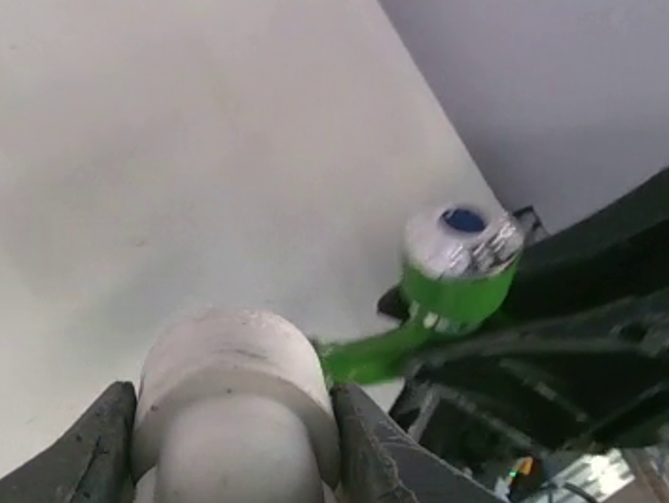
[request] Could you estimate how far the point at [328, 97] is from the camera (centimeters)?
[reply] 58.6 cm.
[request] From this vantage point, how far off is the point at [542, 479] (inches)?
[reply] 23.3 in.
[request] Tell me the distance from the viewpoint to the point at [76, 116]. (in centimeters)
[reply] 37.2 cm.
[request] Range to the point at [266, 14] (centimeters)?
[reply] 56.3 cm.
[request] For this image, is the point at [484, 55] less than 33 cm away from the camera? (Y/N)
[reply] N.
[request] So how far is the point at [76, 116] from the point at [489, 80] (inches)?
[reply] 20.5 in.
